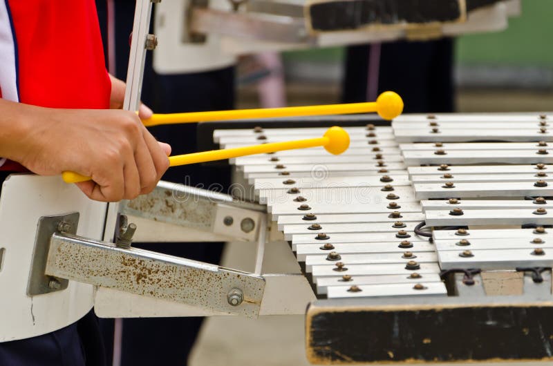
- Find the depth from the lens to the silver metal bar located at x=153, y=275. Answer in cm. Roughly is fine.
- 162 cm
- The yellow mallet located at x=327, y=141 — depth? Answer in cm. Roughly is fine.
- 175 cm
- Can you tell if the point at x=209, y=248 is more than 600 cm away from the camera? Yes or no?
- no
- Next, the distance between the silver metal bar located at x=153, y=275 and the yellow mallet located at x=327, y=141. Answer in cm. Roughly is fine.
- 28 cm
